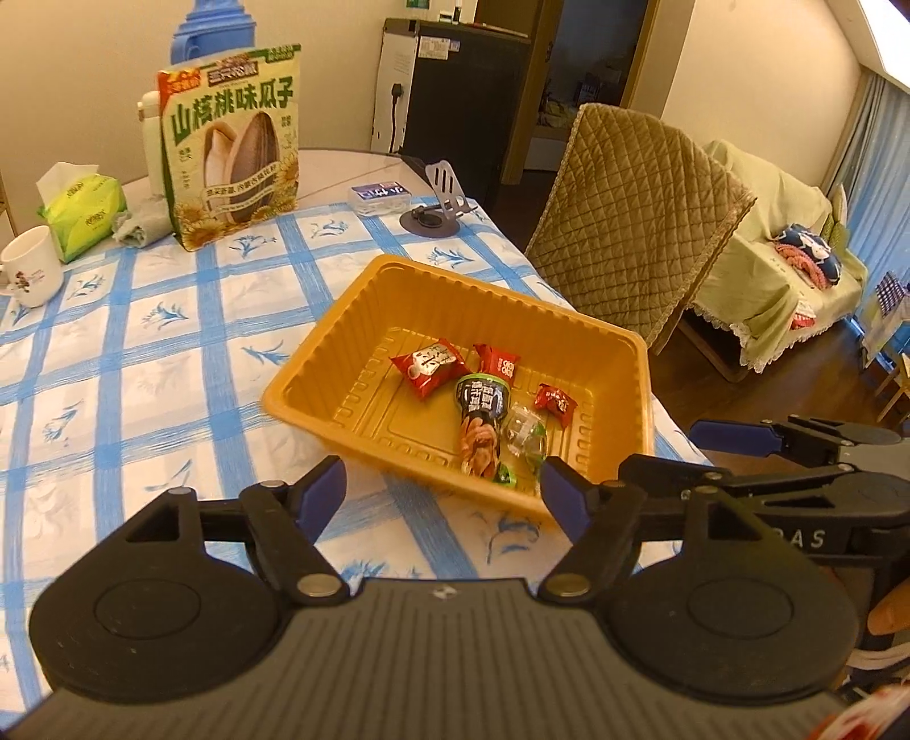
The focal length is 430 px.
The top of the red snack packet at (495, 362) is 3.0 centimeters above the table.
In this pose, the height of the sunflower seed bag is 23.3 centimeters.
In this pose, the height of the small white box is 3.1 centimeters.
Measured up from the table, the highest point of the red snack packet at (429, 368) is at 3.2 centimeters.
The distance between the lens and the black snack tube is 35.0 centimeters.
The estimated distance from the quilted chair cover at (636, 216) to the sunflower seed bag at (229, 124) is 74.4 centimeters.
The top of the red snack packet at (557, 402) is 2.1 centimeters above the table.
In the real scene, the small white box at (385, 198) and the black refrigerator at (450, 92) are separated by 48.8 centimeters, point to point.
